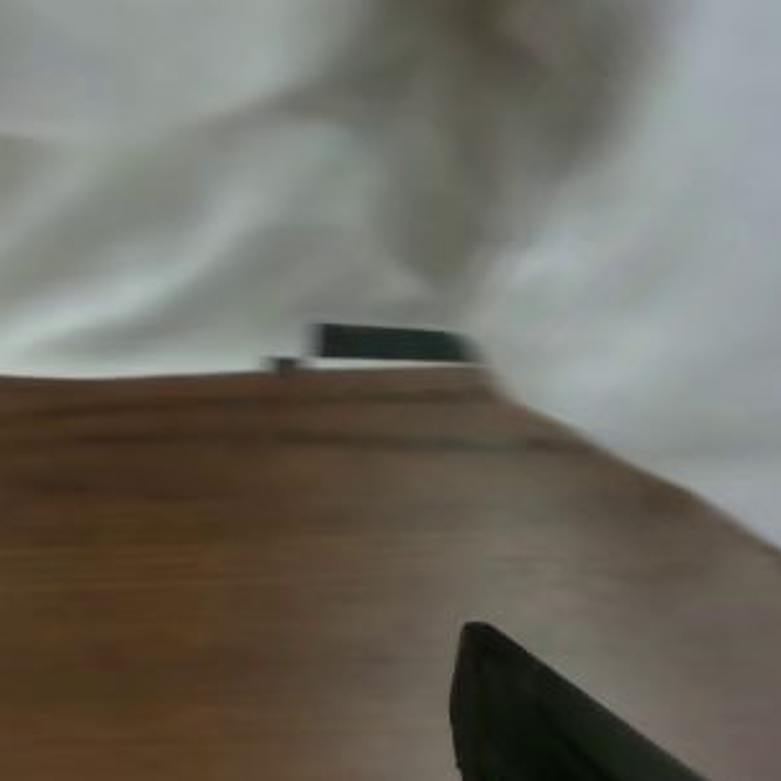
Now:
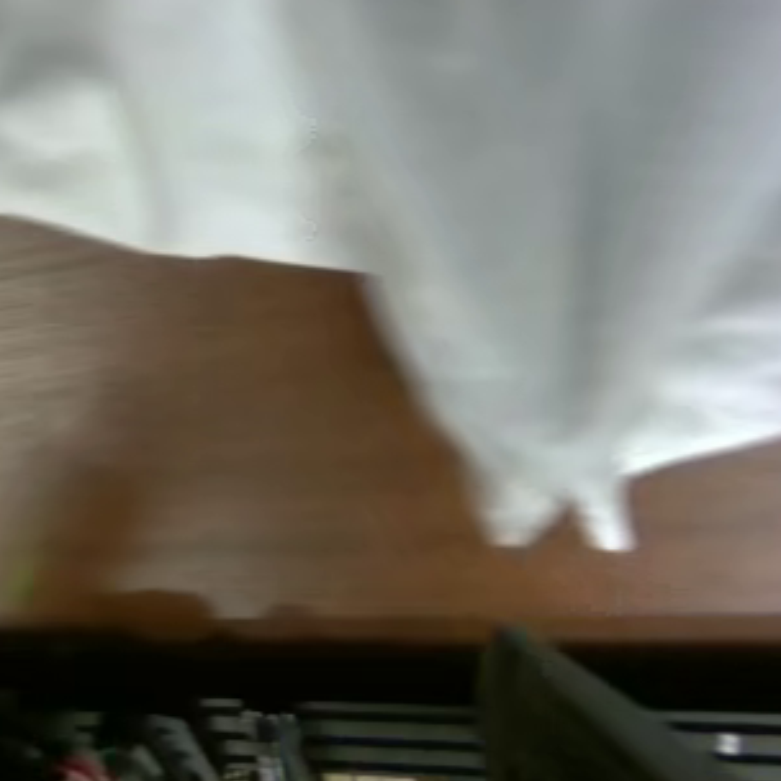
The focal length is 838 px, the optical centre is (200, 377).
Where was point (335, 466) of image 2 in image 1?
out of view
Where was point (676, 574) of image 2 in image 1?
out of view
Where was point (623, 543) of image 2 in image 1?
out of view
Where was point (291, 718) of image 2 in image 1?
out of view
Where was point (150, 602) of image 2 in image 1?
out of view
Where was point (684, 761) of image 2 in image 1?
on the gripper
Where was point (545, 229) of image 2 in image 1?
out of view
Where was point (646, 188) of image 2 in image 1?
out of view
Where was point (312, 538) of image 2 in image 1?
out of view
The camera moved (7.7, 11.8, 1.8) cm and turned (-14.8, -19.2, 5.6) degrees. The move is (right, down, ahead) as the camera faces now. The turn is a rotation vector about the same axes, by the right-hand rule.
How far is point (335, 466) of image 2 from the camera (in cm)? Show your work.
Same point in image 1: out of view, so can't triangulate
Depth by eye ≈ 25.2 cm
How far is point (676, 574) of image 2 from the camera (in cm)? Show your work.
Same point in image 1: out of view, so can't triangulate
Depth by eye ≈ 25.2 cm
